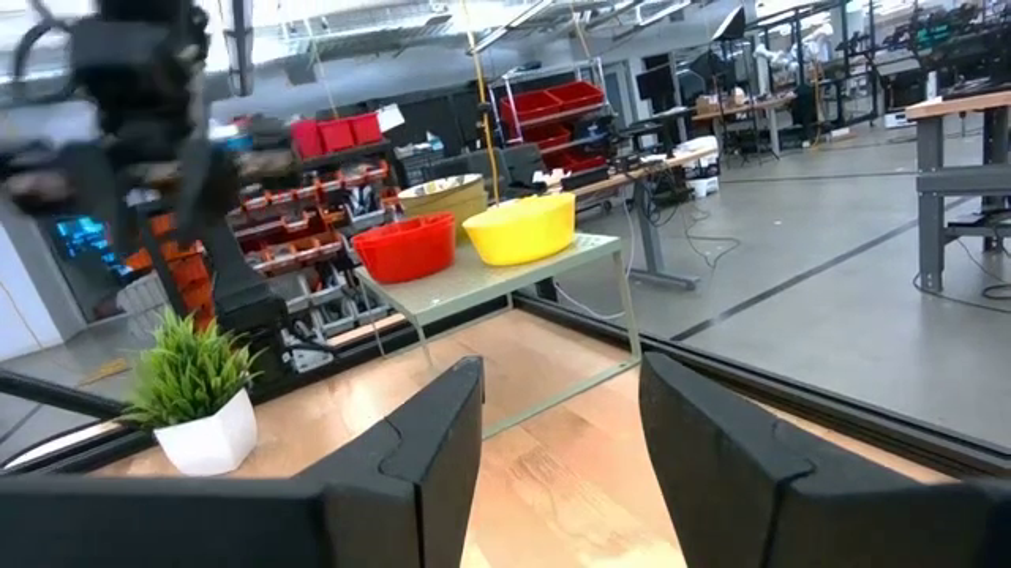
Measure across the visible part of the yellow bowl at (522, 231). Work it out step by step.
Real size ≈ 10.1 cm
Edges: (473, 242), (573, 219)
Size in the image = √((573 - 473)² + (242 - 219)²) = 103 px
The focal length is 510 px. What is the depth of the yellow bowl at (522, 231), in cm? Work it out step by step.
Distance from the camera = focal length · real size / size in the image = 510 · 10.1 / 103 = 50.0 cm
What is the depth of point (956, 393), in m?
1.522
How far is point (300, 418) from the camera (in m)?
0.606
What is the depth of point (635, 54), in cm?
457.3
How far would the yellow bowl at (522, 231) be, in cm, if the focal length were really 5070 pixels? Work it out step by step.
Distance from the camera = focal length · real size / size in the image = 5070 · 10.1 / 103 = 497.2 cm
